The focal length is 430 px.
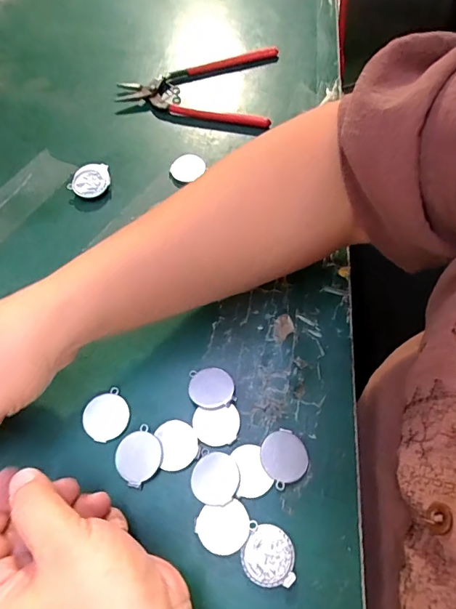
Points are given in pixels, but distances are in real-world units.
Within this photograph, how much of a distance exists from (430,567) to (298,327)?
0.16 metres

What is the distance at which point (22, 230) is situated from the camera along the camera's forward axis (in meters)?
0.36

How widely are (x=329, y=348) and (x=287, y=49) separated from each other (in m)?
0.34

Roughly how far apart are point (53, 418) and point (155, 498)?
0.08m

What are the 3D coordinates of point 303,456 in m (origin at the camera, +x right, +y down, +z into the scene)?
(0.046, 0.093, 0.263)

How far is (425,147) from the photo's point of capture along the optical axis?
0.706 feet

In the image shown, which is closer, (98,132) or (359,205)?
(359,205)

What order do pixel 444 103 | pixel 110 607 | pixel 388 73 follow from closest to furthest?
pixel 110 607 → pixel 444 103 → pixel 388 73

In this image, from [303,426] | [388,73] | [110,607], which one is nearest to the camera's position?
[110,607]

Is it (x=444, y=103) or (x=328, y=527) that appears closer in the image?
(x=444, y=103)

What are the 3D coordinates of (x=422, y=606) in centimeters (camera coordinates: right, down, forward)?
(8.3, 12.8, 18.4)

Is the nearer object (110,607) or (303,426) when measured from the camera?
(110,607)

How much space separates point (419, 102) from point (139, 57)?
1.171 ft

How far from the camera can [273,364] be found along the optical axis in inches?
11.58

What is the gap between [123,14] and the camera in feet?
1.64

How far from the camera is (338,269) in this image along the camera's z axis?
331 millimetres

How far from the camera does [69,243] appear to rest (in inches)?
13.86

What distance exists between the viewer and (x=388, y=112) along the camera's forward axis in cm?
21.6

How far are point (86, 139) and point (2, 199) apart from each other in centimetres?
9.4

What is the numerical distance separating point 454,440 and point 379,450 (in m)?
0.11

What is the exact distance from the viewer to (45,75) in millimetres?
449

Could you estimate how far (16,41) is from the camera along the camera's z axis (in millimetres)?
470

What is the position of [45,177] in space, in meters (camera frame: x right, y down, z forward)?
(-0.161, -0.112, 0.381)
